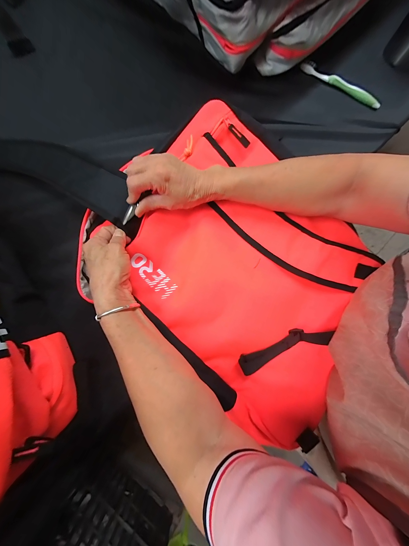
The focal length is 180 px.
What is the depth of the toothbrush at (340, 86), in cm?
39.5
